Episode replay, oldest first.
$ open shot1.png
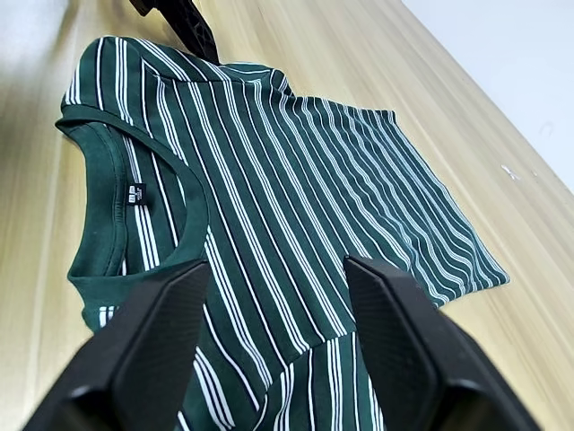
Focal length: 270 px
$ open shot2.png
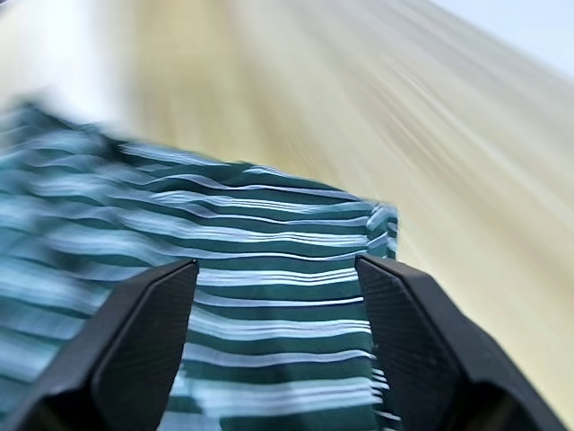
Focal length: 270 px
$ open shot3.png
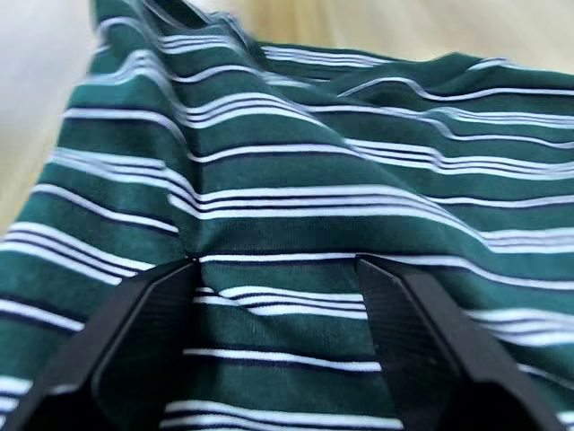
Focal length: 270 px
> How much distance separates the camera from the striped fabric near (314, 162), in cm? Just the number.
9.8
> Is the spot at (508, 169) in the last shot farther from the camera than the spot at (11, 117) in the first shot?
nope
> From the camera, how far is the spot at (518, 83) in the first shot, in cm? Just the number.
61.8
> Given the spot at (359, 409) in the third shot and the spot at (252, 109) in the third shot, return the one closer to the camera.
spot at (359, 409) in the third shot
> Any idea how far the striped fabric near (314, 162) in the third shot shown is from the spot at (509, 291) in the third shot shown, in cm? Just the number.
8.1
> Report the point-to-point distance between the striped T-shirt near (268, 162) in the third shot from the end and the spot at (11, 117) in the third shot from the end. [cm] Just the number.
18.8
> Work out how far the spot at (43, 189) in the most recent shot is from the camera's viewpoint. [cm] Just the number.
8.9
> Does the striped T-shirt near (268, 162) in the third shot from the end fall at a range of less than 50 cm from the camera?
yep
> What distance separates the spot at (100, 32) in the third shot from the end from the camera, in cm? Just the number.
25.7
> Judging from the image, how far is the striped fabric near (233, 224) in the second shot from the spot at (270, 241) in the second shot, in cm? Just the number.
3.2
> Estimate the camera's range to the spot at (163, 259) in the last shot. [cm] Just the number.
9.4
